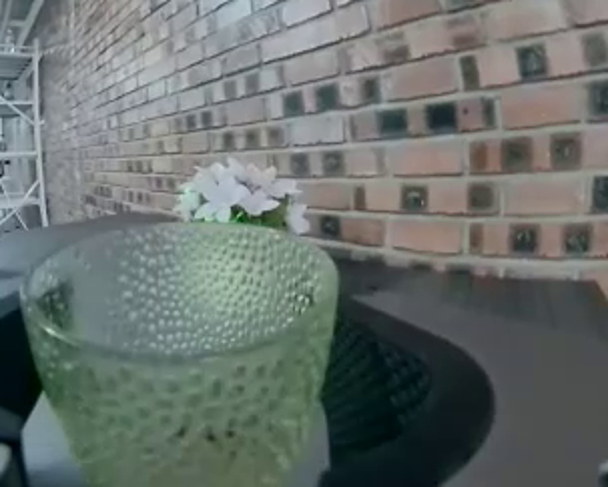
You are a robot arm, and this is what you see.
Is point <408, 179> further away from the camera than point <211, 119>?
no
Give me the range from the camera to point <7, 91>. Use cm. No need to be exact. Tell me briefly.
Somewhere near 185 centimetres.
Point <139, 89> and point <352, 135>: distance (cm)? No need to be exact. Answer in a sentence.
I get 76 centimetres.
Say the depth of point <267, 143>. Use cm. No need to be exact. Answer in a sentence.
I'd estimate 63 centimetres.
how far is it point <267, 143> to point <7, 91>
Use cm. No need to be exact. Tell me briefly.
Best guess: 346 centimetres.
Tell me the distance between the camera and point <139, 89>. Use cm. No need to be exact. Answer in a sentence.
Its depth is about 82 centimetres.
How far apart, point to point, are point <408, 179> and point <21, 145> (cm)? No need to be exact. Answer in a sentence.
That's roughly 343 centimetres.
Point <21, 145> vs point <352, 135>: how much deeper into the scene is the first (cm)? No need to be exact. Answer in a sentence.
Depth difference is 152 centimetres.
